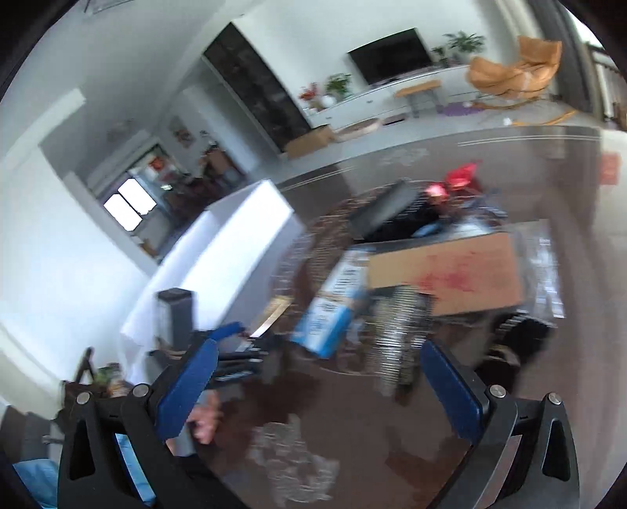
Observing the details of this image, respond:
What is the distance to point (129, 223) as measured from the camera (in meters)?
3.616

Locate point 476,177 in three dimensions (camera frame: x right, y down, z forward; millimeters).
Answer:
(212, -122, 253)

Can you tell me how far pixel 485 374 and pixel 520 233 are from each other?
143mm

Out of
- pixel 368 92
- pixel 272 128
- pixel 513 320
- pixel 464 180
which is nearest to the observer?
pixel 513 320

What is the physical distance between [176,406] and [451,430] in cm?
16.0

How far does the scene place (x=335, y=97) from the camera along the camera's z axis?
7.908 feet

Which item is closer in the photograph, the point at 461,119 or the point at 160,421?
the point at 160,421

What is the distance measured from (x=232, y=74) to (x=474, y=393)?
3979 millimetres

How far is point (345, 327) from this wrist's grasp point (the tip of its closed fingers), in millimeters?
100

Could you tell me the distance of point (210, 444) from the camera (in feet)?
0.672

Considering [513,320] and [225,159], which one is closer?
[513,320]

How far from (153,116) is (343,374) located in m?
5.172

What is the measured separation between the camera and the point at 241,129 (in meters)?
3.720

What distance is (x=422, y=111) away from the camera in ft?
6.225

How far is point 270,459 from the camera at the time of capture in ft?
0.540

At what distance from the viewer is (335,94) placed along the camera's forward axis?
7.777 ft

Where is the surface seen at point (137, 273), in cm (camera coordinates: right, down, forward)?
(-150.7, 3.3, 161.6)

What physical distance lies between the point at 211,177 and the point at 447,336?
15.187 feet

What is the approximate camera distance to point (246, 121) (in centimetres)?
361.0

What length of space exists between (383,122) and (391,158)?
2.281m

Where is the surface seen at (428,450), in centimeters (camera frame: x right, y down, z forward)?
(7.4, 12.1, 11.4)

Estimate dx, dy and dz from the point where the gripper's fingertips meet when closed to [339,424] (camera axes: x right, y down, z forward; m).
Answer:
(0.017, 0.087, 0.033)

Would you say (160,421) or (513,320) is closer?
(160,421)

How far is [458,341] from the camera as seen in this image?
0.156 m

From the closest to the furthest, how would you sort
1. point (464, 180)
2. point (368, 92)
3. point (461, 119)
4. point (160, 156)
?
point (464, 180) < point (461, 119) < point (368, 92) < point (160, 156)

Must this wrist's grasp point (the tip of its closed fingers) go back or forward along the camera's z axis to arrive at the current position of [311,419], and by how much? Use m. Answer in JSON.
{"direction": "forward", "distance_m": 0.047}

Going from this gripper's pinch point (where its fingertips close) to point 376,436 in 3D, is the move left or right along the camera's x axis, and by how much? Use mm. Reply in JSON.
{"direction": "right", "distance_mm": 42}
